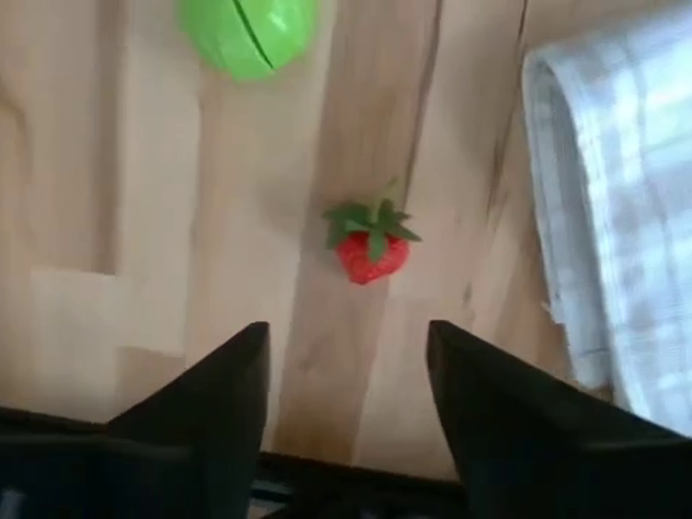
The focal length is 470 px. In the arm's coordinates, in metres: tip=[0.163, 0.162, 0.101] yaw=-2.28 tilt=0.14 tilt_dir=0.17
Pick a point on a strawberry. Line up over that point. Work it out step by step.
Strawberry: pixel (372, 247)
Spot straight below the gripper: (359, 251)
Offset right in the picture ≈ 0.005 m
Offset up in the picture ≈ 0.002 m
Picture right, in the arm's axes = (cos(yaw), sin(yaw)) = (cos(-2.28), sin(-2.28)) = (-0.651, -0.759)
Picture up, in the arm's axes = (-sin(yaw), cos(yaw)) = (0.759, -0.651)
Move = offset right × picture right + offset up × picture up = 0.005 × (-0.651, -0.759) + 0.002 × (0.759, -0.651) = (-0.002, -0.005) m
Goal = tip + move = (0.163, 0.162) + (-0.002, -0.005) = (0.161, 0.157) m
Length of the move = √((-0.002)² + (-0.005)²) = 0.005 m
Lined up before moving (within 0.02 m)? 0.005 < 0.02, so yes
